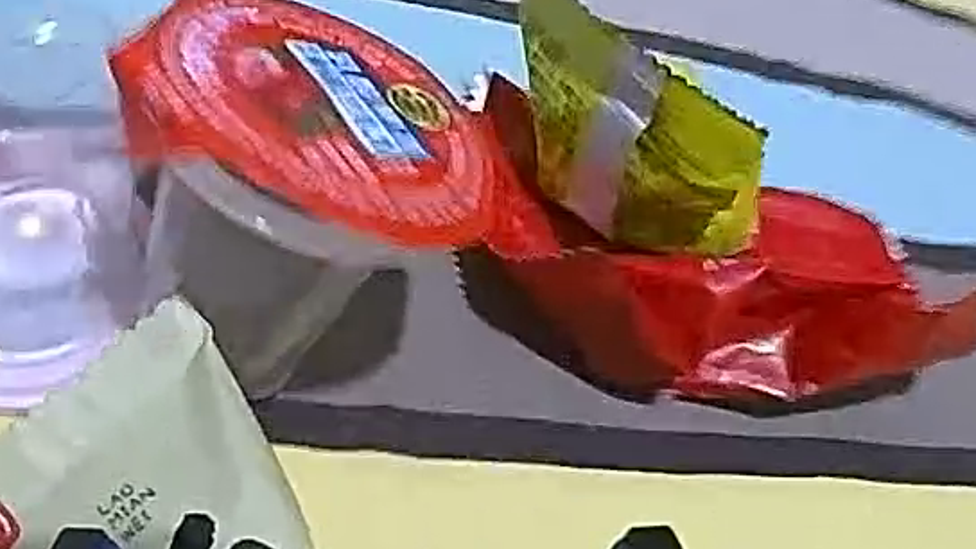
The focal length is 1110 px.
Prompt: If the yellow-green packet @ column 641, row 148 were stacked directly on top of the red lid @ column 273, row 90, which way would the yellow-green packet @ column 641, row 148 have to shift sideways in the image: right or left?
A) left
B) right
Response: A

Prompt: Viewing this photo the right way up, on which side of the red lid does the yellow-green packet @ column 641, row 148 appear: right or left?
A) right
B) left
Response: A

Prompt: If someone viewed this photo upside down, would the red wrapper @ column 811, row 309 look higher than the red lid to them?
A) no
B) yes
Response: B

